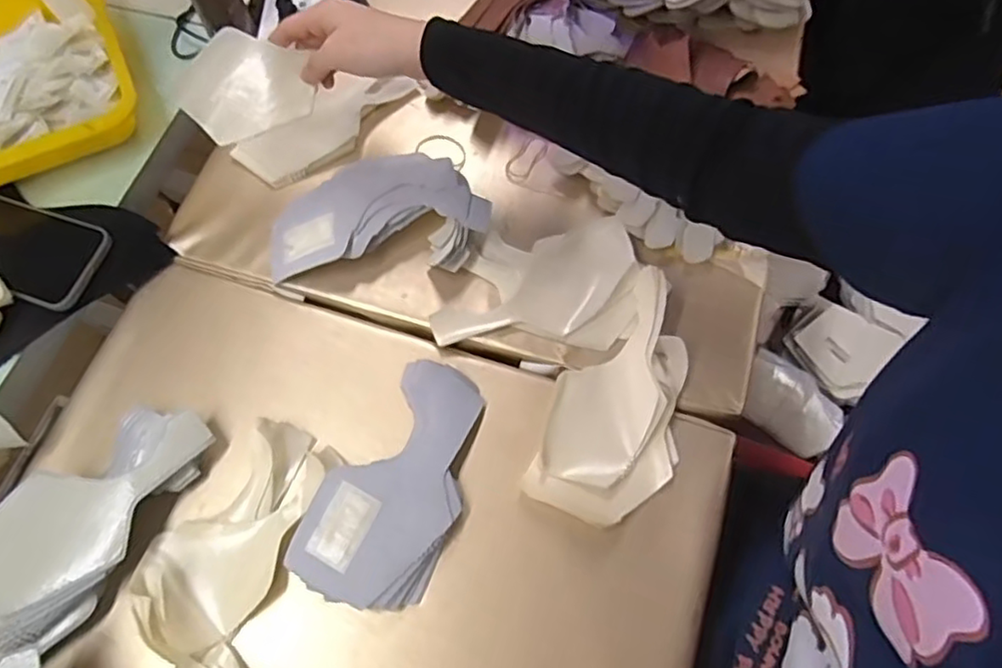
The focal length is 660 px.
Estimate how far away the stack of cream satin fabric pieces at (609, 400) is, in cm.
50.3
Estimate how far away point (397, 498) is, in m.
0.484
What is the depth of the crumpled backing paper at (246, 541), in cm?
48.5
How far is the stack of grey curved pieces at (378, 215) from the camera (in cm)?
58.4
